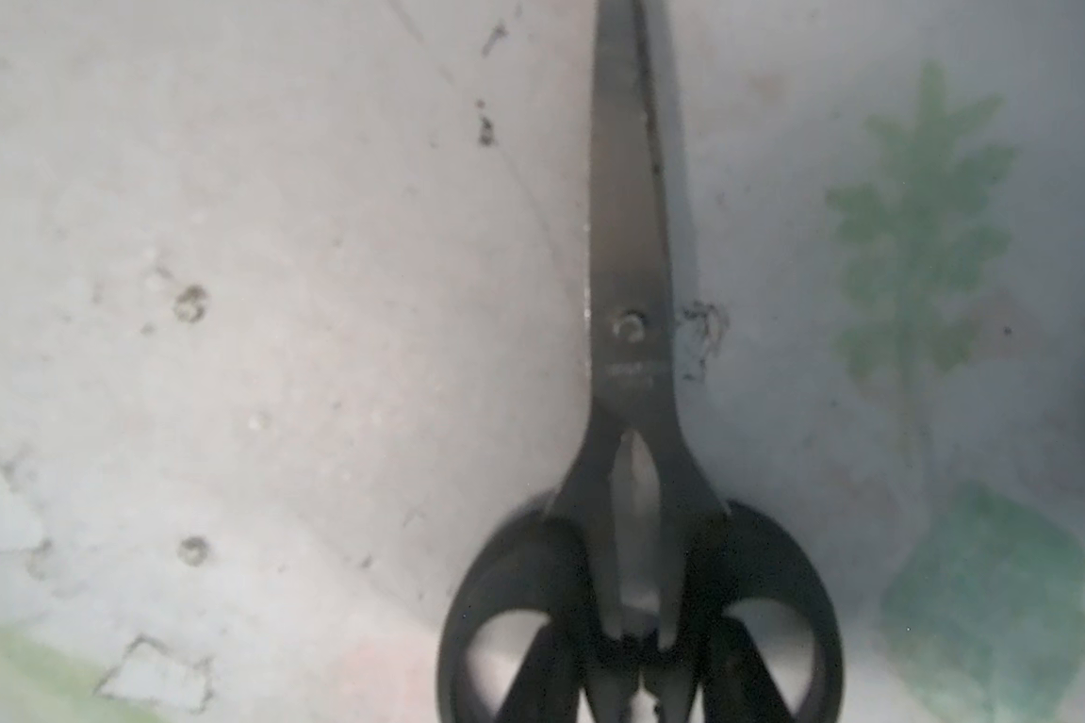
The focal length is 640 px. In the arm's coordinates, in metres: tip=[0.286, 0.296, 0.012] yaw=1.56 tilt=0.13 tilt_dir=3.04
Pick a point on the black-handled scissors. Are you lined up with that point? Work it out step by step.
Black-handled scissors: at (731, 556)
Spot straight below the gripper: (623, 641)
Offset right in the picture ≈ 0.014 m
Offset up in the picture ≈ 0.020 m
Picture right, in the arm's axes = (cos(yaw), sin(yaw)) = (cos(1.56), sin(1.56)) = (0.011, 1.000)
Picture up, in the arm's axes = (-sin(yaw), cos(yaw)) = (-1.000, 0.011)
Move = offset right × picture right + offset up × picture up = 0.014 × (0.011, 1.000) + 0.020 × (-1.000, 0.011) = (-0.020, 0.014) m
Goal = tip + move = (0.286, 0.296) + (-0.020, 0.014) = (0.266, 0.310) m
Distance to move = √((-0.020)² + 0.014²) = 0.024 m
Lined up (within 0.02 m)? 0.024 ≥ 0.02, so no
